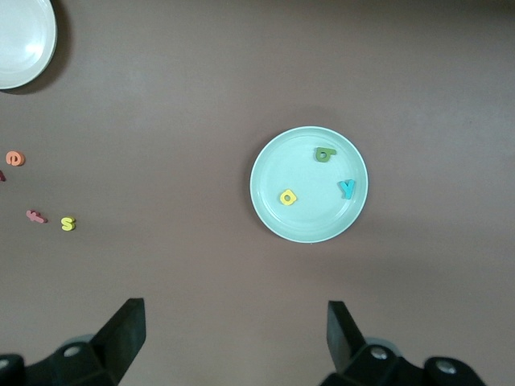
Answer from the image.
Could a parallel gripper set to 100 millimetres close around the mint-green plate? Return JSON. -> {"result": false}
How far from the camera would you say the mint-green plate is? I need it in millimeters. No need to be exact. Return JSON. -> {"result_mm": 551}
